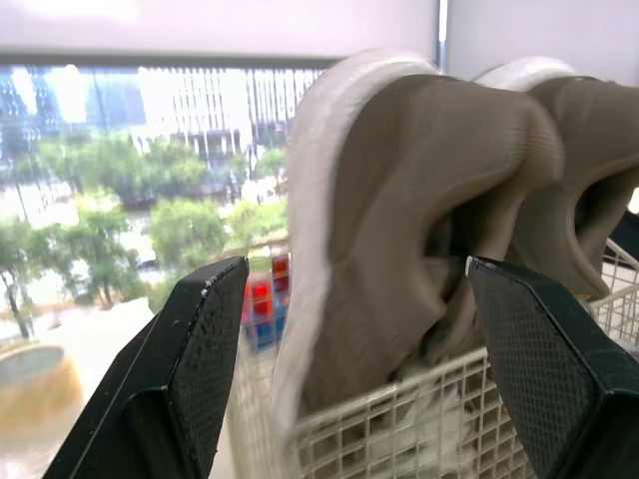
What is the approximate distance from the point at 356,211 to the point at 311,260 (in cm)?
2.9

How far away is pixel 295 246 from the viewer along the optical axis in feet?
0.53

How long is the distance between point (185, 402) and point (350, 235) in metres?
0.09

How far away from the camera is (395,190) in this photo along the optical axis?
12.6 centimetres

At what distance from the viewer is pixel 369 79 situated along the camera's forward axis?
0.15 m

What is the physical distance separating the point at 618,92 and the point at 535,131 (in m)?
0.10

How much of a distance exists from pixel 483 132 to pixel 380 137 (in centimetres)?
3.6

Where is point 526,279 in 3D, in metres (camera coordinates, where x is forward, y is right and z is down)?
(0.079, 0.040, 0.008)

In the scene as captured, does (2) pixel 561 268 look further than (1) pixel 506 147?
Yes

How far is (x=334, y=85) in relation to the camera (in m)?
0.16

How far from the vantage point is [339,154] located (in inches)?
5.87

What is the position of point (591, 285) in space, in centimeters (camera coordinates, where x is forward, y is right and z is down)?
(17.6, 11.8, 2.0)

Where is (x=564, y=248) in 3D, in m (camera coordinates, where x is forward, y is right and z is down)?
(0.175, 0.106, 0.004)

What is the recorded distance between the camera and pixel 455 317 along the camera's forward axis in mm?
139

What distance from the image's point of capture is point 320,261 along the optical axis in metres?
0.15

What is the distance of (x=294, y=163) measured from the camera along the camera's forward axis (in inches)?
6.43

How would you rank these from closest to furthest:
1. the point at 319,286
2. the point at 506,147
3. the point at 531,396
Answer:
1. the point at 531,396
2. the point at 506,147
3. the point at 319,286

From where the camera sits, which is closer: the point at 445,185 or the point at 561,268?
the point at 445,185

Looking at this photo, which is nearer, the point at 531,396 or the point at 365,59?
the point at 531,396

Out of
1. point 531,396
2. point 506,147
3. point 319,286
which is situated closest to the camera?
point 531,396

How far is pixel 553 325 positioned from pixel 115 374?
0.240 ft

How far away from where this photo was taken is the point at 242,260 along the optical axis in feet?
0.32

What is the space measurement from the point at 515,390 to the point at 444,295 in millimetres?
61
